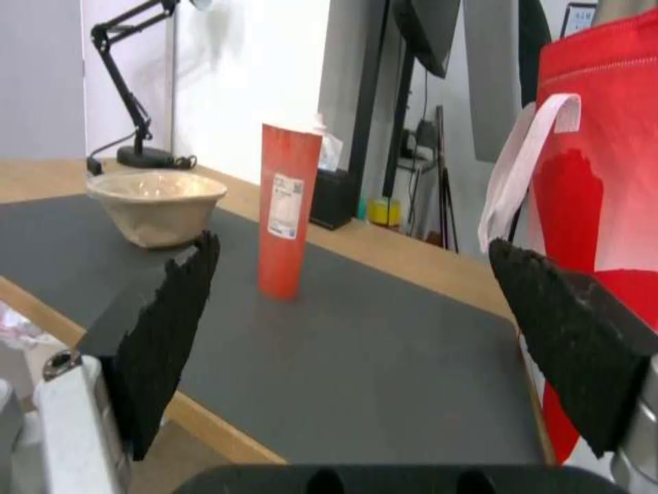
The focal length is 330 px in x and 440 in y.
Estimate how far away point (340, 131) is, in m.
1.046
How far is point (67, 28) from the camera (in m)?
1.185
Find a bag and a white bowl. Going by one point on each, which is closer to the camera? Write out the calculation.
Bag: pixel (583, 153), depth ≈ 24.6 cm
White bowl: pixel (161, 208), depth ≈ 47.8 cm
Comparison: 24.6 < 47.8
Answer: bag
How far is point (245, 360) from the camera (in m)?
0.340
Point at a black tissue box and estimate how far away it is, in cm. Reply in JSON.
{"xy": [332, 208], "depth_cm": 75.7}
